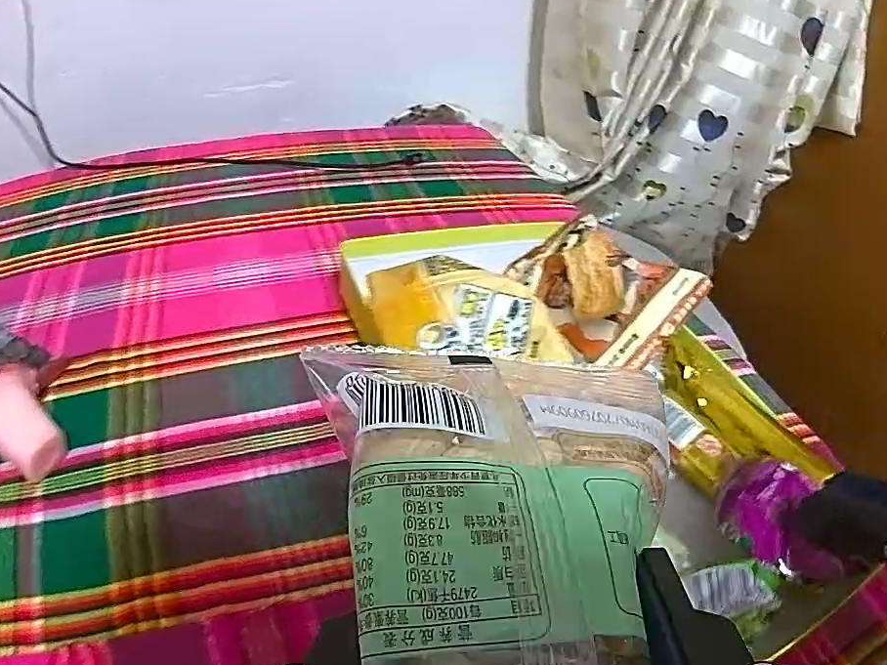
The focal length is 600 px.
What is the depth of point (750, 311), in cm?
106.9
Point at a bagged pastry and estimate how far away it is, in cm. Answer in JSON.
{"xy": [506, 499], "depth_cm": 10.4}
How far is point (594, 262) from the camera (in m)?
0.297
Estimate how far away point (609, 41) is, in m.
0.669
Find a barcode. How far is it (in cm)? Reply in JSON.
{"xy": [381, 402], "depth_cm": 10.8}
